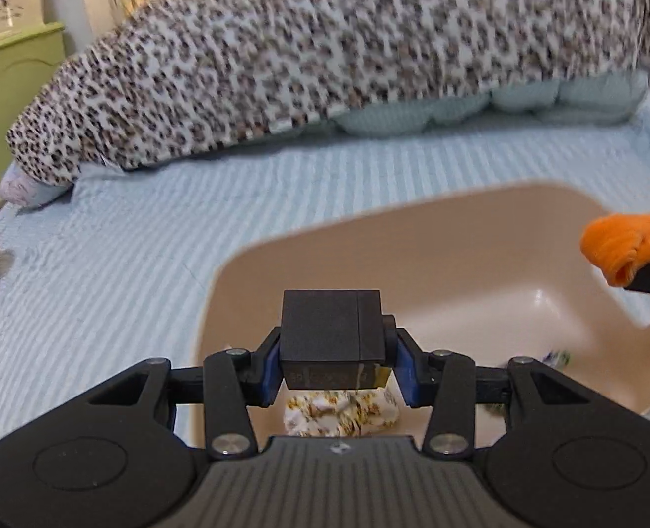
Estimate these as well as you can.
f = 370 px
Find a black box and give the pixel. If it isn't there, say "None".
330,332
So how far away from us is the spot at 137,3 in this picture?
~1227 millimeters
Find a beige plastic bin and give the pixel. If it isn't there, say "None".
390,231
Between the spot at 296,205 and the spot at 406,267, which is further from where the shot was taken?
the spot at 296,205
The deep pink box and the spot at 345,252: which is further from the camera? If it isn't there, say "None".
None
